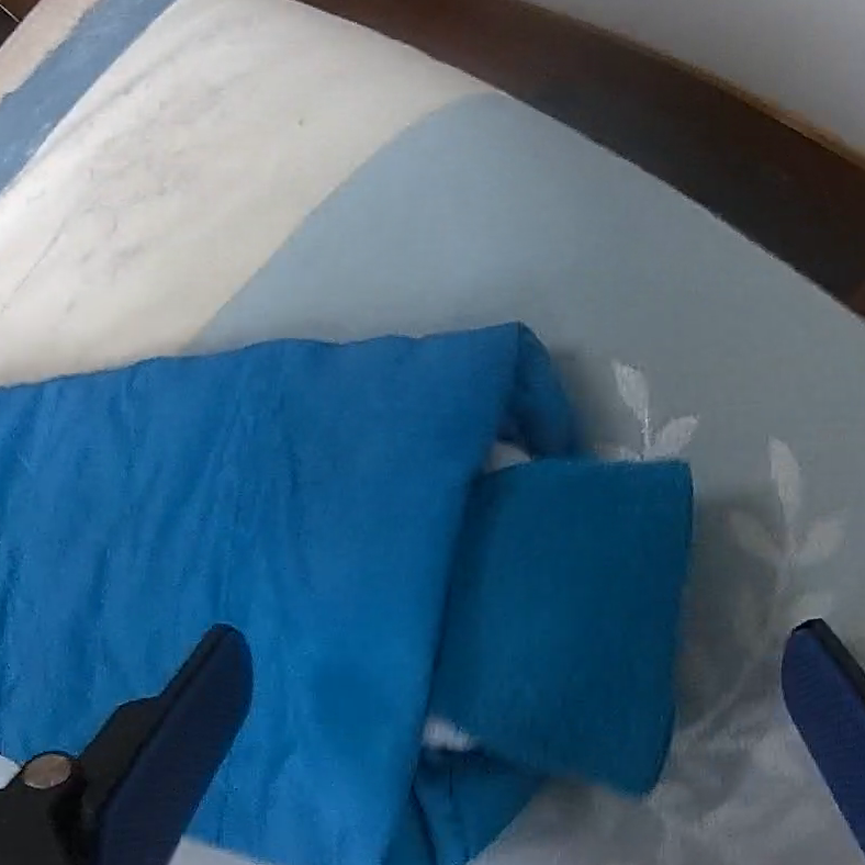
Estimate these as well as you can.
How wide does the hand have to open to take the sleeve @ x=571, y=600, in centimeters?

Approx. 4 centimeters.

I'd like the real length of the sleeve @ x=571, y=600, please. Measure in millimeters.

Approx. 54 millimeters.

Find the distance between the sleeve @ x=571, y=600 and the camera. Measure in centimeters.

Approx. 11 centimeters.

